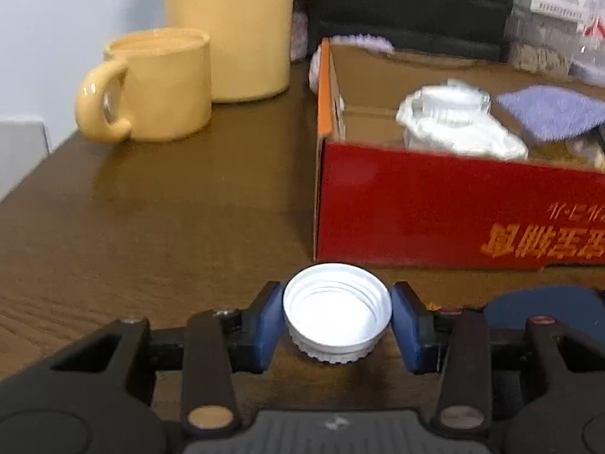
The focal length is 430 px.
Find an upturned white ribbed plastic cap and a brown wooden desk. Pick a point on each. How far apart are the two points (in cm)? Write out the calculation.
Upturned white ribbed plastic cap: pixel (337, 309), depth ≈ 14.8 cm
Brown wooden desk: pixel (136, 236), depth ≈ 22.6 cm
Gap in the image plane ≈ 11.7 cm
Depth gap = 22.6 − 14.8 = 7.8 cm
Straight-line distance = √(gap in the image plane² + depth gap²) = √(11.7² + 7.8²) = 14.1 cm
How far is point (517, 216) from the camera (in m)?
0.20
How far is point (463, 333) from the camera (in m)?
0.09
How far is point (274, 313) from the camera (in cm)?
12.5
